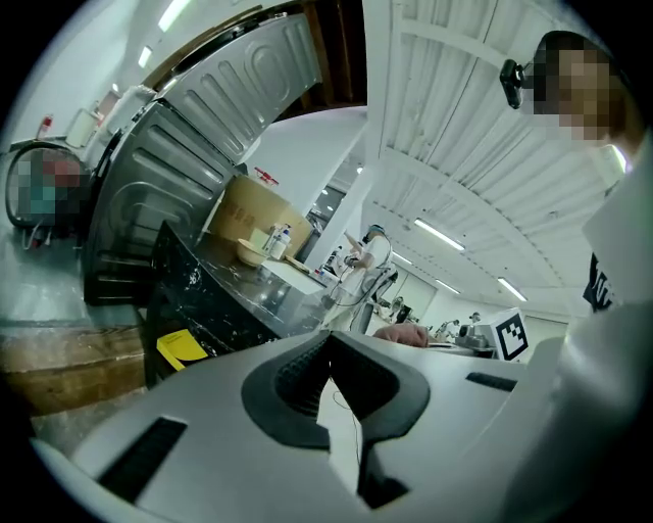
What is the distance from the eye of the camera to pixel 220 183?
25.35 inches

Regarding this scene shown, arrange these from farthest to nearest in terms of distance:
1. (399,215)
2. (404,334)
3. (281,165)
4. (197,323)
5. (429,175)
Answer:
(399,215) > (429,175) > (281,165) > (197,323) > (404,334)

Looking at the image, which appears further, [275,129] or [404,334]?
[275,129]

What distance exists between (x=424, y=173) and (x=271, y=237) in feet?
7.663

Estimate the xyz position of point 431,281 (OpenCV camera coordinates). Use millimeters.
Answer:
(3372, 751, 4448)

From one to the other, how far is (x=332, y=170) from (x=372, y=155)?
3.468 ft

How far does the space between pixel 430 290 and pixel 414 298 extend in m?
0.596

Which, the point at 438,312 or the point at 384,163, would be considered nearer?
the point at 384,163

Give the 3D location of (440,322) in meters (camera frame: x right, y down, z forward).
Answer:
(3.664, 2.078, 4.151)

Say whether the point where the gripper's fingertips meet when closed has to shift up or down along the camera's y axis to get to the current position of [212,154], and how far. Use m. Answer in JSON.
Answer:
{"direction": "up", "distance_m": 0.516}

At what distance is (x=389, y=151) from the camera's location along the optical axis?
2005 mm

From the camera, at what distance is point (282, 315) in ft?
0.942

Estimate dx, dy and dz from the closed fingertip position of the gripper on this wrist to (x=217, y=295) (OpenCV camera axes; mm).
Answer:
(-205, 14, 130)

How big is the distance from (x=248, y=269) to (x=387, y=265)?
4.312 ft

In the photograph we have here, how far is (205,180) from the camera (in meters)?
0.561

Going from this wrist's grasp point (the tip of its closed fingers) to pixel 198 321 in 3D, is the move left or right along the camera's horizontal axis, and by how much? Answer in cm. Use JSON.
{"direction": "left", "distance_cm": 26.6}

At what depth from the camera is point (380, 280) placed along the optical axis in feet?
4.546

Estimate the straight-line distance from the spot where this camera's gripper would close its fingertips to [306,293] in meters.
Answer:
0.451

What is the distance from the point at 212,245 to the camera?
402mm

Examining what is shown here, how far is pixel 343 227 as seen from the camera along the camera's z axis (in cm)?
228.6

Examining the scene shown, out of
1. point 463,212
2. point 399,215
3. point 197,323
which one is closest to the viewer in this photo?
point 197,323

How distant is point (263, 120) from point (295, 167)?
3.148 feet

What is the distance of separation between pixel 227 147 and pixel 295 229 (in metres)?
0.659

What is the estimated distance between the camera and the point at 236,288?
0.894 feet

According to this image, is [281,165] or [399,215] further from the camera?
[399,215]

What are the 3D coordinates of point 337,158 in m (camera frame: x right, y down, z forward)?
(0.105, -1.067, 1.485)

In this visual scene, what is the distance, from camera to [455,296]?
4.198 metres
